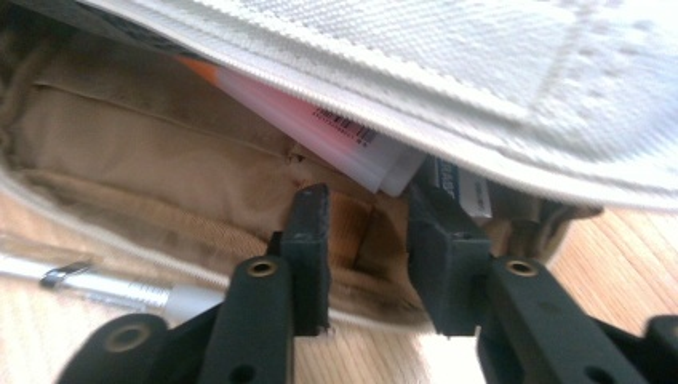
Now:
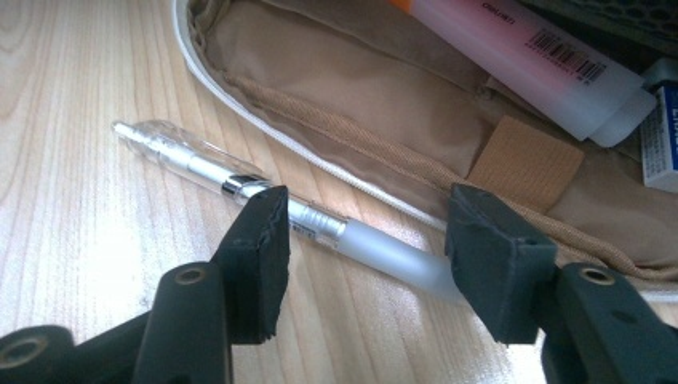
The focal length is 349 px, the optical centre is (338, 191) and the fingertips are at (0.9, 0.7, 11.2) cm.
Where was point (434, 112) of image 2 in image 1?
[247, 183]
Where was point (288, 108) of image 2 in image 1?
[103, 199]
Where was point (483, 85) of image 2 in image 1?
[292, 150]
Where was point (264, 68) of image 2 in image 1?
[77, 160]
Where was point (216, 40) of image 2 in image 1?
[24, 133]
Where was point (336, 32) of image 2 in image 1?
[150, 117]
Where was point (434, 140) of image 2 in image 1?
[247, 210]
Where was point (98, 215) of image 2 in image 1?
out of view
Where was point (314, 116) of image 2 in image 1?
[130, 204]
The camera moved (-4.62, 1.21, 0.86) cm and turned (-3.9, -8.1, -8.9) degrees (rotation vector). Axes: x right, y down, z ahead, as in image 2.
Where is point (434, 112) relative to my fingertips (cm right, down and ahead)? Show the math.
Same point in image 1: (247, 183)
Lens distortion: small
Without the rotation = (247, 183) rotated by (3.9, 8.1, 8.9) degrees = (302, 150)
Disparity in x = 302 - 434 = -132 px
Pixels from centre = 302 - 338 = -36 px
Depth = (focal length · move right - pixels from centre · move ahead) / disparity = (349 · (-4.62) - (-36) · 0.86) / (-132) = (-1612.38 - (-30.96)) / (-132) = -1581.42 / (-132) = 12.0 cm
Right of the camera = (x - centre x) · depth / focal length = (434 - 338) · 12.0 / 349 = 3.3 cm
Down from the camera = (y - centre y) · depth / focal length = (112 - 191) · 12.0 / 349 = -2.7 cm
Offset = (right, down, depth) - fingertips = (3.3, -2.7, 12.0) - (0.9, 0.7, 11.2) = (2.4, -3.4, 0.8) cm
Between the fingers? no
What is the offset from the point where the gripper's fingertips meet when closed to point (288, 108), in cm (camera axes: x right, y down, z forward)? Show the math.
Same point in image 1: (103, 199)
Lens distortion: small
Without the rotation = (103, 199) rotated by (3.9, 8.1, 8.9) degrees = (171, 145)
Disparity in x = 171 - 288 = -117 px
Pixels from centre = 171 - 338 = -167 px
Depth = (focal length · move right - pixels from centre · move ahead) / disparity = (349 · (-4.62) - (-167) · 0.86) / (-117) = (-1612.38 - (-143.62)) / (-117) = -1468.76 / (-117) = 12.6 cm
Right of the camera = (x - centre x) · depth / focal length = (288 - 338) · 12.6 / 349 = -1.8 cm
Down from the camera = (y - centre y) · depth / focal length = (108 - 191) · 12.6 / 349 = -3.0 cm
Offset = (right, down, depth) - fingertips = (-1.8, -3.0, 12.6) - (0.9, 0.7, 11.2) = (-2.7, -3.7, 1.4) cm
Between the fingers? no
